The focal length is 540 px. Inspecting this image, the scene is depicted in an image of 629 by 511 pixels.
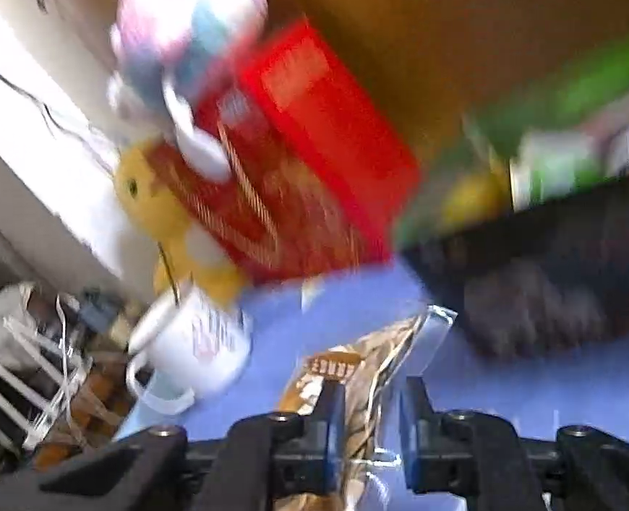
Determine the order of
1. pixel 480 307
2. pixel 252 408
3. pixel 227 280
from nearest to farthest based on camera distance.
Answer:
pixel 480 307
pixel 252 408
pixel 227 280

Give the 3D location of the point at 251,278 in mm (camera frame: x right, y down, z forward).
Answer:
(-67, 24, 571)

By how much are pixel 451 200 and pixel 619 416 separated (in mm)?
141

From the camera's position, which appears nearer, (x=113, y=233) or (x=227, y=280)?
(x=227, y=280)

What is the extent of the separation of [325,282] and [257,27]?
224 millimetres

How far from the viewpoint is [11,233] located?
92.1 cm

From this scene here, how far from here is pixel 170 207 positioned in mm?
555

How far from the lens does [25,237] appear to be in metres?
0.887

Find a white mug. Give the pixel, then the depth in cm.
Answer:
(194, 343), 45.1 cm

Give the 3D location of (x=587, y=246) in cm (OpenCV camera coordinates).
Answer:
(10.1, -0.4, 18.2)

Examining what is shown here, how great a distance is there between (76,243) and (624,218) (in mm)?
760

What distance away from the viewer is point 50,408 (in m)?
0.745

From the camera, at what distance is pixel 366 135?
43.4cm

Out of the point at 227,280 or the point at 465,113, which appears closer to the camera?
the point at 465,113

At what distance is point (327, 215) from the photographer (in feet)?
1.408

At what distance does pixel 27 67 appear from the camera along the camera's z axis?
72.8 cm

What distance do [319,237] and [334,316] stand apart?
0.073 meters

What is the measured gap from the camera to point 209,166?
0.413 metres
